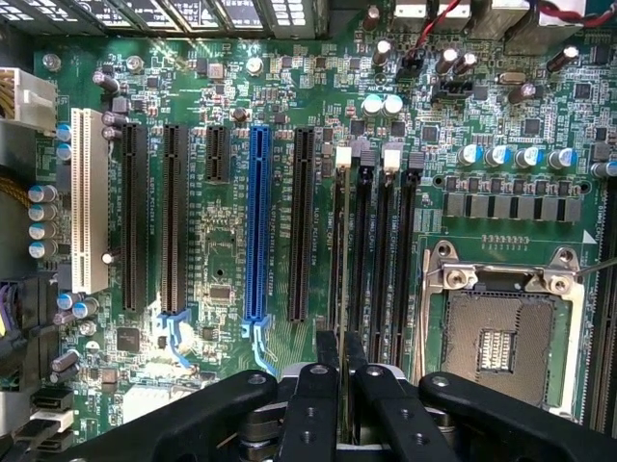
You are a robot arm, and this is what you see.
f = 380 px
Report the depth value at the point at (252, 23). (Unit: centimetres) 16.7 centimetres
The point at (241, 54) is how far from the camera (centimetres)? 17.7 centimetres
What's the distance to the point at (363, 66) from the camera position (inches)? 6.8 inches
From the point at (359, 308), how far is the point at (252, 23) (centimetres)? 13.9 centimetres
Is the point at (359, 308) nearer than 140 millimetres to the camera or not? no
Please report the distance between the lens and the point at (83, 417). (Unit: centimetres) 19.6 centimetres
